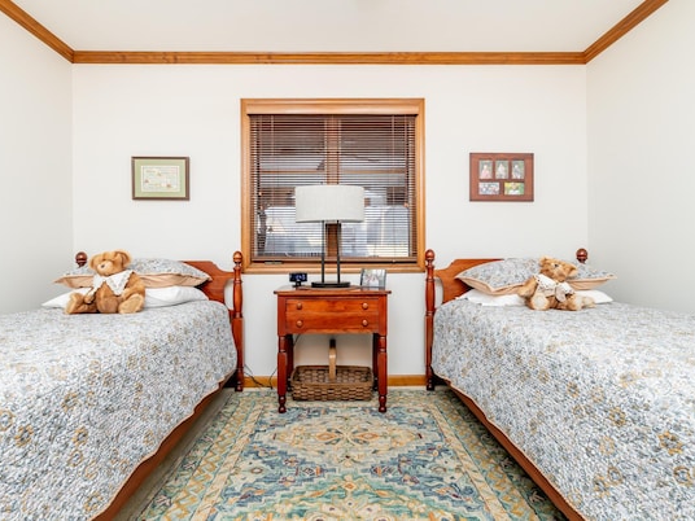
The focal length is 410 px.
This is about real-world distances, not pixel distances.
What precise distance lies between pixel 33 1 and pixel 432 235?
8.93ft

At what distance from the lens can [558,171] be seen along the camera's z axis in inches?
115

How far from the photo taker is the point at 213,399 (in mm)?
2492

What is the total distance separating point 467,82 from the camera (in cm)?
288

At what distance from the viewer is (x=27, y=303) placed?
2346 mm

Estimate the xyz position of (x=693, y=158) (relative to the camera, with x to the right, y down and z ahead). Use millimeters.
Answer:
(1743, -514, 2098)

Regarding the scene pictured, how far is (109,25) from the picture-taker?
7.93 feet

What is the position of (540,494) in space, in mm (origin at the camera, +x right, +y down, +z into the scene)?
(723, 881, 1547)

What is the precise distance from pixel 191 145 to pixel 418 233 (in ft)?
5.58

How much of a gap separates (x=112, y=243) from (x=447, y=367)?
2388 mm

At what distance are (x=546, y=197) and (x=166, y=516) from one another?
2.87 metres

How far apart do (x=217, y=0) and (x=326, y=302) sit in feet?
5.80

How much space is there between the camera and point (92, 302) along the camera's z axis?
1994mm

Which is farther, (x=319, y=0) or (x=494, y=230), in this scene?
(x=494, y=230)

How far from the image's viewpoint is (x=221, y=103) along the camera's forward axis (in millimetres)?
2810

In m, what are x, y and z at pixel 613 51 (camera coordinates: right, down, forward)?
(1.70, -1.34, 2.64)

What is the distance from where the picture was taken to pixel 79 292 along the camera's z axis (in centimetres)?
200

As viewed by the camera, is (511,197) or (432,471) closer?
(432,471)

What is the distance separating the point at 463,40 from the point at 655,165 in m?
1.37

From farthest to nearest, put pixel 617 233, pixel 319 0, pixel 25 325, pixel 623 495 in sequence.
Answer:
pixel 617 233 → pixel 319 0 → pixel 25 325 → pixel 623 495

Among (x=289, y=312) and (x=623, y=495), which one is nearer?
(x=623, y=495)

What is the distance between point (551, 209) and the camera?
2.92 meters

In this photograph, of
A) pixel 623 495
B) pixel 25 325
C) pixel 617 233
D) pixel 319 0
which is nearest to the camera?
pixel 623 495
